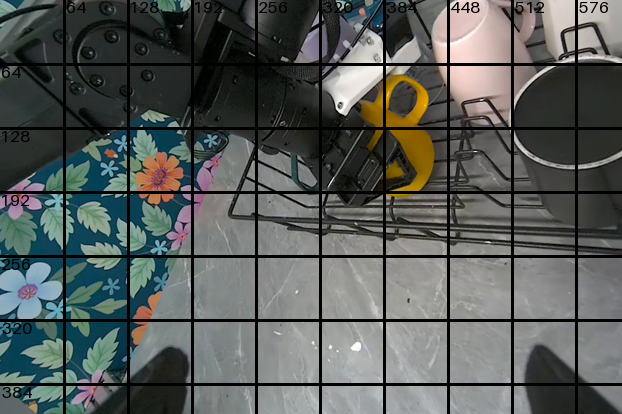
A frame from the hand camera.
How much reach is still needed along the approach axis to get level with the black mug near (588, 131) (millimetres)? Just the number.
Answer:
136
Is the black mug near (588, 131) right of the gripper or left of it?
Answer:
right
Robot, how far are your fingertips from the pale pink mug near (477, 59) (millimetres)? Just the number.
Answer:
276
